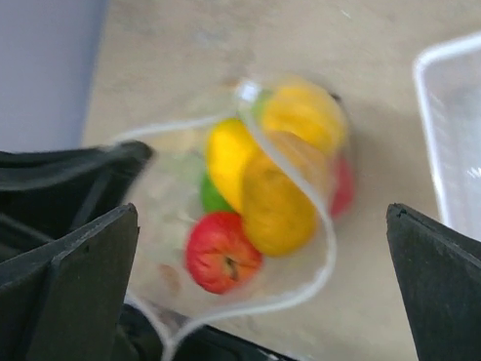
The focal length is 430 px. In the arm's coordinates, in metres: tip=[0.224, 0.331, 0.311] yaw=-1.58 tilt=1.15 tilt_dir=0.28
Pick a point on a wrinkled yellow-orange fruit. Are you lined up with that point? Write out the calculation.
Wrinkled yellow-orange fruit: pixel (303, 113)
Where the gripper would land if it went straight down: (435, 244)
Error right in the image ≈ -0.060 m
Error up in the image ≈ 0.096 m
Image right, in the arm's axes = (cos(yaw), sin(yaw)) = (cos(-1.58), sin(-1.58)) = (-0.009, -1.000)
Image up, in the arm's axes = (-sin(yaw), cos(yaw)) = (1.000, -0.009)
Move = error right × image right + error up × image up = -0.060 × (-0.009, -1.000) + 0.096 × (1.000, -0.009) = (0.097, 0.059) m
Target = tip + move = (0.224, 0.331) + (0.097, 0.059) = (0.321, 0.390) m
Length of the move = √(0.097² + 0.059²) = 0.114 m
Lined up (within 0.02 m)? 0.114 ≥ 0.02, so no
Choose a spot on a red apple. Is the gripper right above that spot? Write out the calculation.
Red apple: pixel (223, 260)
Where the gripper would land if it went straight down: (435, 244)
Error right in the image ≈ -0.129 m
Error up in the image ≈ -0.013 m
Image right, in the arm's axes = (cos(yaw), sin(yaw)) = (cos(-1.58), sin(-1.58)) = (-0.009, -1.000)
Image up, in the arm's axes = (-sin(yaw), cos(yaw)) = (1.000, -0.009)
Move = error right × image right + error up × image up = -0.129 × (-0.009, -1.000) + (-0.013) × (1.000, -0.009) = (-0.012, 0.129) m
Target = tip + move = (0.224, 0.331) + (-0.012, 0.129) = (0.212, 0.460) m
Length of the move = √((-0.012)² + 0.129²) = 0.130 m
Lined up (within 0.02 m)? 0.130 ≥ 0.02, so no
